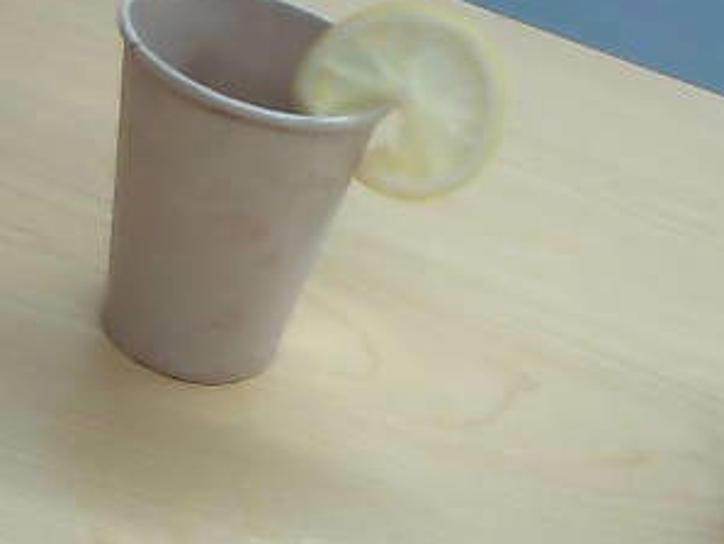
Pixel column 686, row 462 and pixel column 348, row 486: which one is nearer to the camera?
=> Pixel column 348, row 486.
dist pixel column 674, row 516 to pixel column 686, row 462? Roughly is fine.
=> Around 31 millimetres.
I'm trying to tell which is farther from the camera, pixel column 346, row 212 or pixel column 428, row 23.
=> Pixel column 346, row 212.
